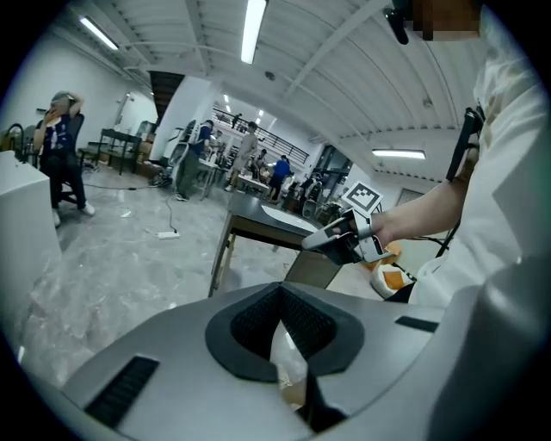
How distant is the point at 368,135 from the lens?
7.651 ft

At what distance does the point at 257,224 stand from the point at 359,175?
5.403 m

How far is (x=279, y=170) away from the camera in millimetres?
4074

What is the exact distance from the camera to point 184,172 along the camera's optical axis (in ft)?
6.244

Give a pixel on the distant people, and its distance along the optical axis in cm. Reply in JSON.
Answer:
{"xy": [281, 173], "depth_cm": 409.3}

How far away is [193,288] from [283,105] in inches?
146.33

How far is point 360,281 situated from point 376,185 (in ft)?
11.073

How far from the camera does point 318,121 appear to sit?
282.2 cm

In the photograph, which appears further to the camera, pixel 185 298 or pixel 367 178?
pixel 367 178

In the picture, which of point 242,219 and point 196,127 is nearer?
point 242,219

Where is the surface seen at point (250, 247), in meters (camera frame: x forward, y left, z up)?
(1.743, 0.393, -0.402)

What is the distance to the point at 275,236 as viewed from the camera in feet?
1.895

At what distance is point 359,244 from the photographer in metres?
0.225

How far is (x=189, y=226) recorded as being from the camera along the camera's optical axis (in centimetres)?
148.2

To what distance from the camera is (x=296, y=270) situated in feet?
2.324

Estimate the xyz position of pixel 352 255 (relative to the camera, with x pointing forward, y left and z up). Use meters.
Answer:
(0.247, -0.156, -0.078)

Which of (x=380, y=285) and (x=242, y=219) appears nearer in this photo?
(x=242, y=219)

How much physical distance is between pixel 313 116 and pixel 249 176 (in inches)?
88.53
